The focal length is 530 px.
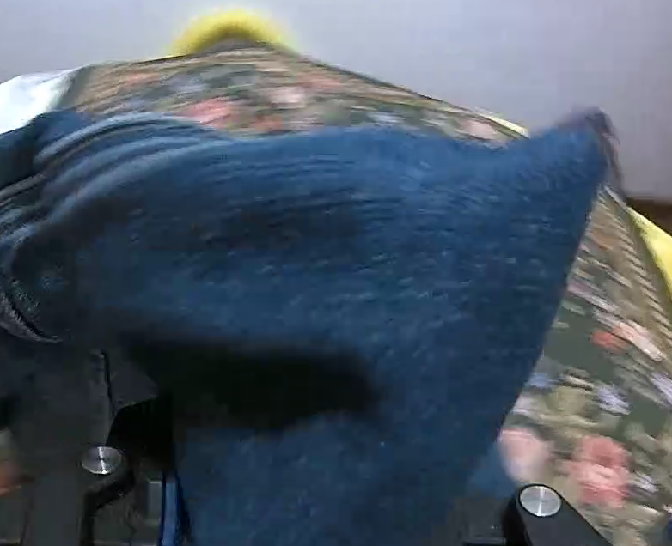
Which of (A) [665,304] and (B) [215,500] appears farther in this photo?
(A) [665,304]

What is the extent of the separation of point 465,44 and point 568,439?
1.339 m

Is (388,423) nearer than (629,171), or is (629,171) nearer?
(388,423)

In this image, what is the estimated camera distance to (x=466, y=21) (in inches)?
53.62

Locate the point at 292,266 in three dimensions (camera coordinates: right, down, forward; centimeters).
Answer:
(-0.6, -0.1, 7.1)

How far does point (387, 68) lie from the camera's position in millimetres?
1434

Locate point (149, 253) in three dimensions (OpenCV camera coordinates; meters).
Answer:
(-0.029, -0.003, 0.078)

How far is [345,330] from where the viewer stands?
6.7 cm

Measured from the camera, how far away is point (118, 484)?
6.8 centimetres

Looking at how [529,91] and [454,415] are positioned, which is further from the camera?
[529,91]

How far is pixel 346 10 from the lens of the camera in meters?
1.314

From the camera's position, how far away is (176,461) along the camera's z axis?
0.075 m

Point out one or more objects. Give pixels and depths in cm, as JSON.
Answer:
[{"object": "floral bed", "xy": [629, 386], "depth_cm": 36.4}, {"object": "blue denim garment", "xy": [285, 292], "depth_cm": 7.1}]

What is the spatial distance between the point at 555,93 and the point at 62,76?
144.7 centimetres

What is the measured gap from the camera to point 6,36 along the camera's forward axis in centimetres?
119.1

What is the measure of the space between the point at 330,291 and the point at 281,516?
0.105 ft

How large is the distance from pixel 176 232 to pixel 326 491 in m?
0.043

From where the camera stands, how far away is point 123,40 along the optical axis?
1279 mm
